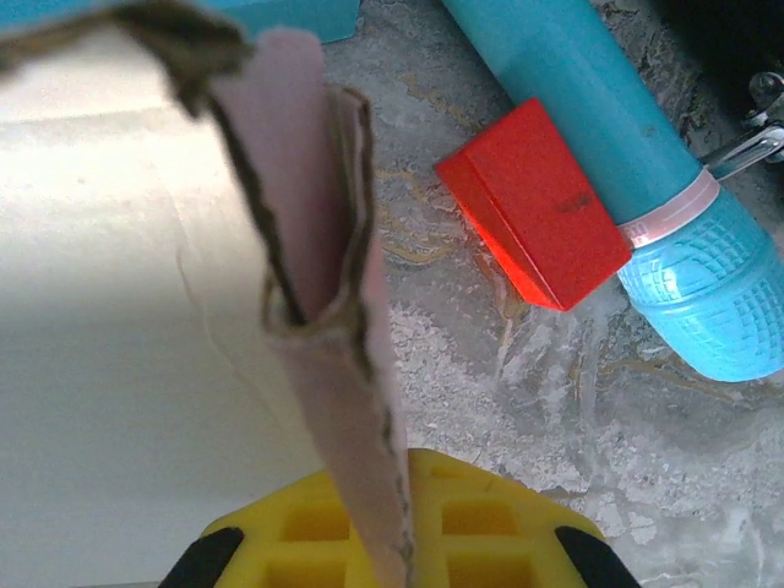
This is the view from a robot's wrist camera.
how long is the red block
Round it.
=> around 0.06 m
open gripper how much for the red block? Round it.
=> around 0.04 m
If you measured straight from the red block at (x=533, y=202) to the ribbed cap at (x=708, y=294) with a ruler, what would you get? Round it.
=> around 0.06 m
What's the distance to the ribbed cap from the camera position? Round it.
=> around 0.15 m
